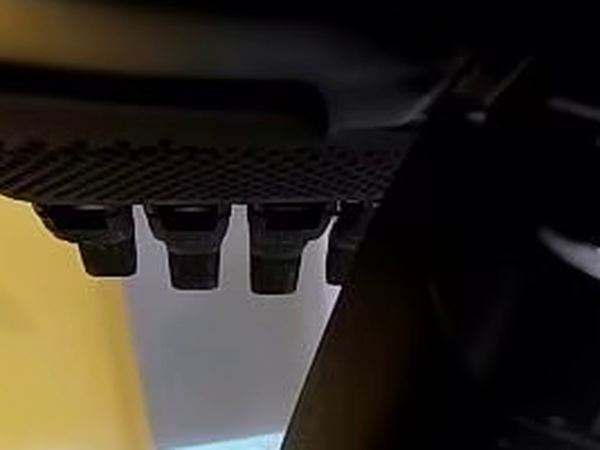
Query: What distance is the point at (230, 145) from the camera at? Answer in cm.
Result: 7.7 centimetres
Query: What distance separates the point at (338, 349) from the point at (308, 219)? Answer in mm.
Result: 77 millimetres
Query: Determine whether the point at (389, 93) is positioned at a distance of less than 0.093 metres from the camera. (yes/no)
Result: yes
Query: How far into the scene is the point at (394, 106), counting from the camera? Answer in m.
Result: 0.066 metres
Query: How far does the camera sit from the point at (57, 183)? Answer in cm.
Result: 9.3 centimetres
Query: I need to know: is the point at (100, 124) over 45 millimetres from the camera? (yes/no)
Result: yes
